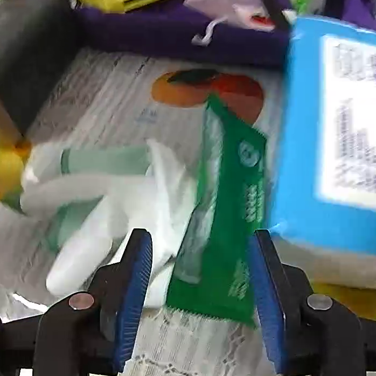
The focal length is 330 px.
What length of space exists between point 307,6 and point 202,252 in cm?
25.0

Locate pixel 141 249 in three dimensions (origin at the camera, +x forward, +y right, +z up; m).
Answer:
(0.104, -0.015, -0.020)

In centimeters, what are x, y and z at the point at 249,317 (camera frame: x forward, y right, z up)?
(14.7, 2.8, -6.2)

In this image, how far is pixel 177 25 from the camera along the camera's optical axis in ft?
0.748

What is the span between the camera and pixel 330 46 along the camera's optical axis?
17.1 centimetres

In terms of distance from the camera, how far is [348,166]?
13.3cm

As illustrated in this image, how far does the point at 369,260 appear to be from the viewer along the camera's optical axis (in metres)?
0.119

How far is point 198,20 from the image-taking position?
8.80 inches

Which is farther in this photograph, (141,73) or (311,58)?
(141,73)

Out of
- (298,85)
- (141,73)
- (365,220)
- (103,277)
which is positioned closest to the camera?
(103,277)

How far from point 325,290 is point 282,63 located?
16.5cm

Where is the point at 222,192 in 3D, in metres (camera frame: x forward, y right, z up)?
(0.163, 0.017, -0.002)

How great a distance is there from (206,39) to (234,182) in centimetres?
11.1

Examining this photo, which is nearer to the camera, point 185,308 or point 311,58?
point 185,308

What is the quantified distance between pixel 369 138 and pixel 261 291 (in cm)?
9.7

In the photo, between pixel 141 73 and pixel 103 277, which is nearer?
pixel 103 277

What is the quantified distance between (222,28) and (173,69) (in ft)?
0.173

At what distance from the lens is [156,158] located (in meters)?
0.181

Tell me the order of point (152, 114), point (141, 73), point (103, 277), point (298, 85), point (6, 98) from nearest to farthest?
point (103, 277) → point (298, 85) → point (6, 98) → point (152, 114) → point (141, 73)

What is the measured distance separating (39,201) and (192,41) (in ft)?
0.524

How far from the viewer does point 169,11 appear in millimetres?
285

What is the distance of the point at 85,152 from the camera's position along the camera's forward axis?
0.654ft

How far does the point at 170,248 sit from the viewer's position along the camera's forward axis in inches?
6.13
